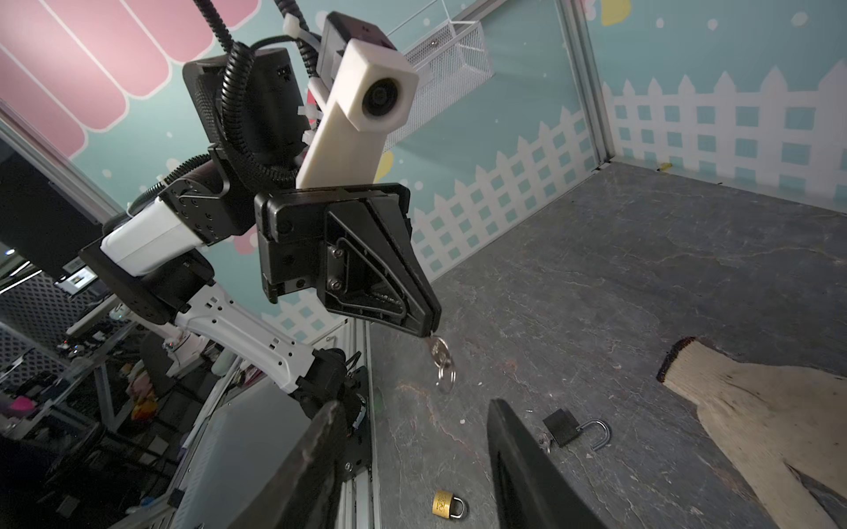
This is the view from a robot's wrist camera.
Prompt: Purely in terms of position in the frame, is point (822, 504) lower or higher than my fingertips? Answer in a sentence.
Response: In the frame, point (822, 504) appears lower than the fingertips.

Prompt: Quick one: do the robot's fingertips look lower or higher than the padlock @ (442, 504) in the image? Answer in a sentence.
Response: The robot's fingertips are higher in the image.

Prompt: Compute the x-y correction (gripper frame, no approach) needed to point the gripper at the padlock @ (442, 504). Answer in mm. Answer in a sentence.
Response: In the gripper's own frame, pointing the fingers straight at the padlock @ (442, 504) calls for a shift of 35mm to the right and 339mm down.

